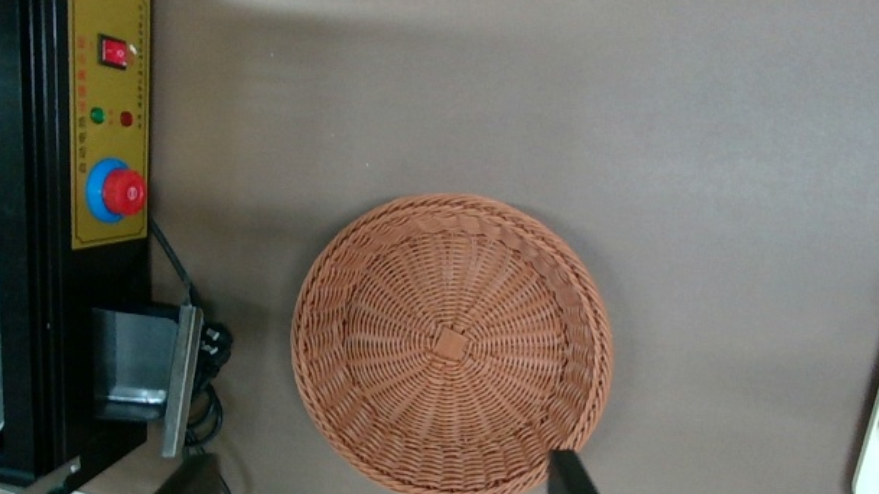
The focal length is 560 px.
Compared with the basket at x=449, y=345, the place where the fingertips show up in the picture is lower.
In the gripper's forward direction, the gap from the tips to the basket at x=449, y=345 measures 37.3 centimetres.
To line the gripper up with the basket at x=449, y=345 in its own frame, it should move 0.7 centimetres right and 8.5 centimetres down.
